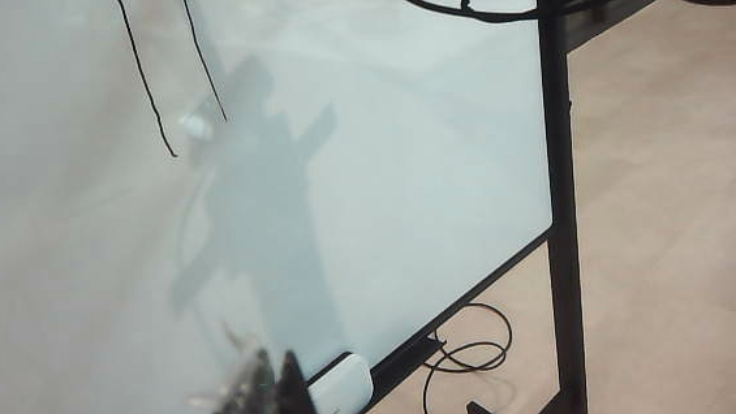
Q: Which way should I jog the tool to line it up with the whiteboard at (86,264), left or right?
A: left
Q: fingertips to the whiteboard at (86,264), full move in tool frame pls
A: 0.186m to the left, 0.237m down, 0.294m forward
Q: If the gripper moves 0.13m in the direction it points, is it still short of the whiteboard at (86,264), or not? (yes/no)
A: Yes
